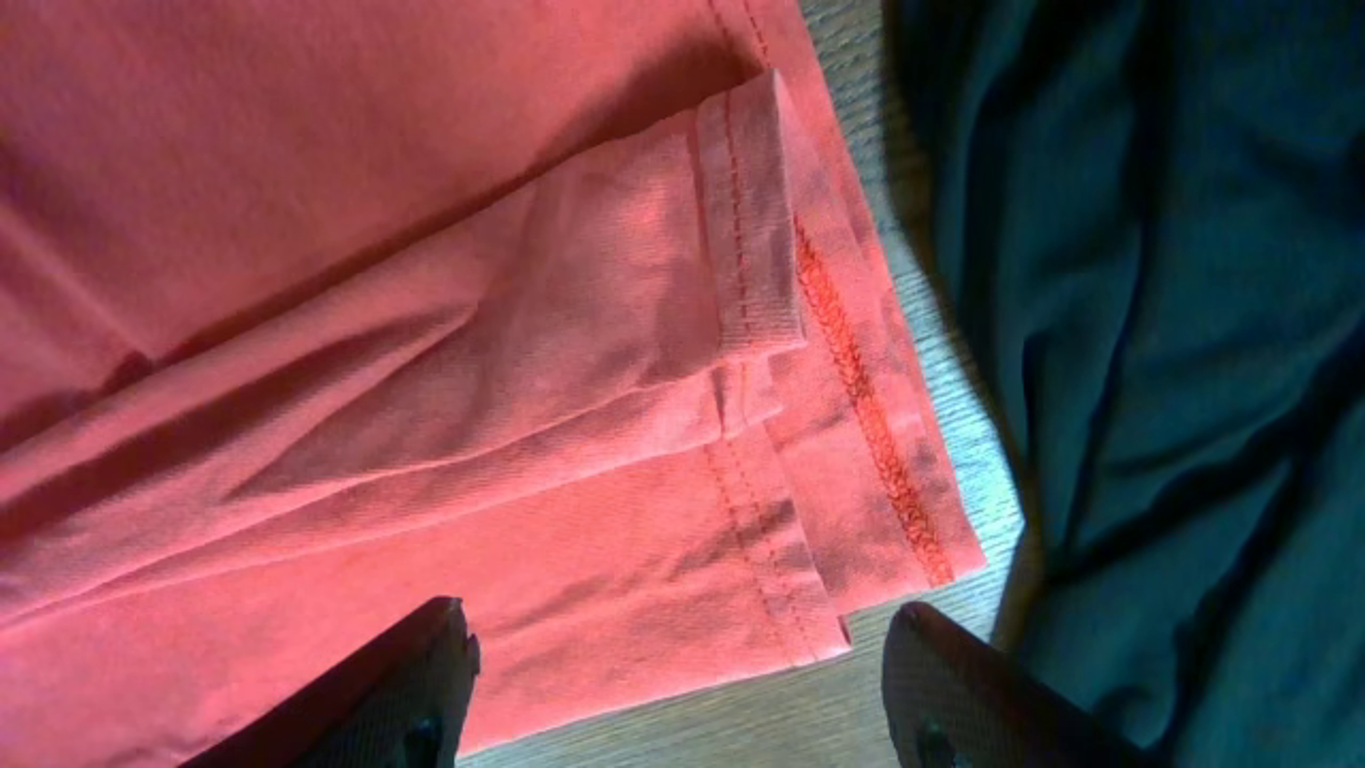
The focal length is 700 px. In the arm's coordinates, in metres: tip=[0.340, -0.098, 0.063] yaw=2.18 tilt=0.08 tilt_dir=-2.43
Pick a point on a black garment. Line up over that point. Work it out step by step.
Black garment: at (1139, 129)
Spot straight below the gripper: (679, 446)
Gap right in the picture ≈ 0.081 m
Gap up in the picture ≈ 0.065 m
Picture right, in the arm's axes = (cos(yaw), sin(yaw)) = (cos(2.18), sin(2.18)) = (-0.572, 0.820)
Picture up, in the arm's axes = (-sin(yaw), cos(yaw)) = (-0.820, -0.572)
Move = gap right × picture right + gap up × picture up = 0.081 × (-0.572, 0.820) + 0.065 × (-0.820, -0.572) = (-0.100, 0.029) m
Target = tip + move = (0.340, -0.098) + (-0.100, 0.029) = (0.240, -0.069) m
Distance to move = √((-0.100)² + 0.029²) = 0.104 m
Lined up before moving (within 0.02 m)? 0.104 ≥ 0.02, so no
